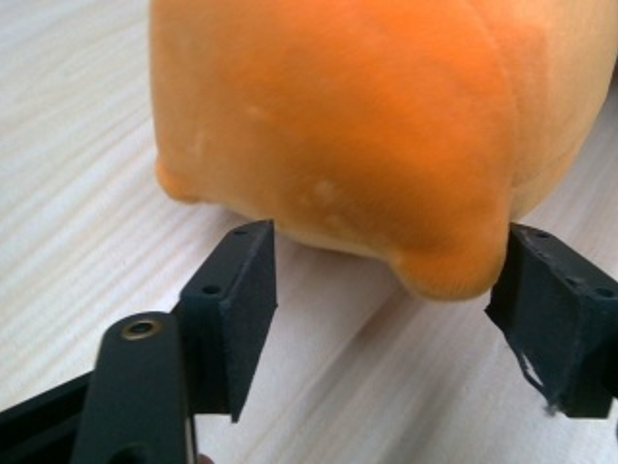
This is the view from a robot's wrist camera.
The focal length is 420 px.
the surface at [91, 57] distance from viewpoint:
0.234 m.
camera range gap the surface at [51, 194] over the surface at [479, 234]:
0.105 m.
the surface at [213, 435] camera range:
0.123 m.
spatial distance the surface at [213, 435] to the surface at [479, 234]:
0.095 m.
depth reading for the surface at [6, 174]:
0.192 m.
